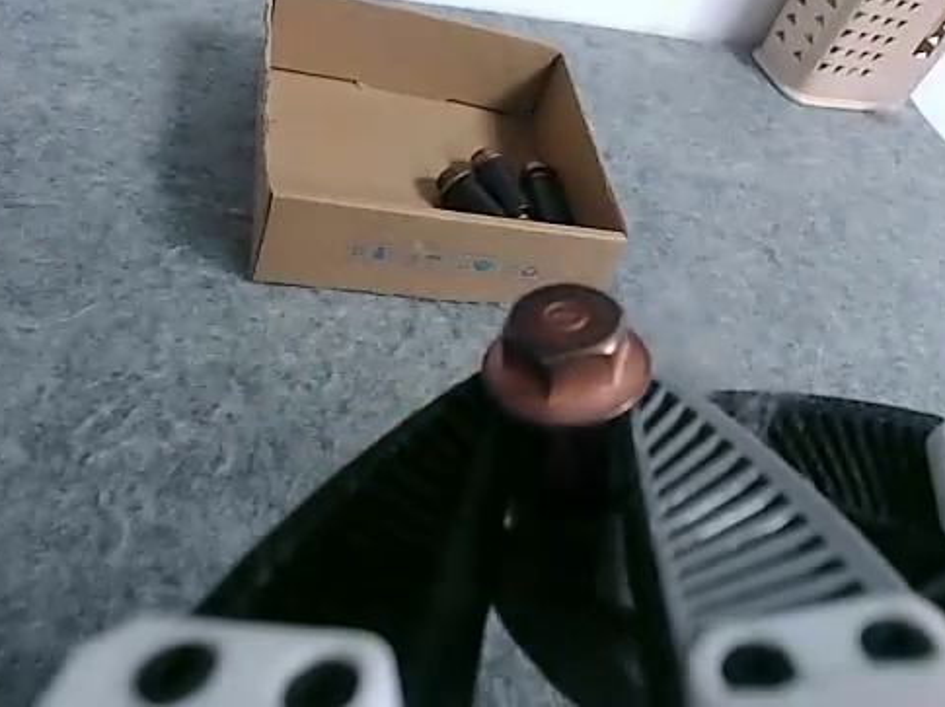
Comparing the cardboard box seen at (377, 94) and the copper hex-headed bolt seen at (567, 365), the more distant object is the cardboard box.
The real width of the copper hex-headed bolt seen at (567, 365) is roughly 2.3 centimetres.
The estimated distance from the copper hex-headed bolt seen at (567, 365) to the cardboard box seen at (377, 94) is 35.9 centimetres.
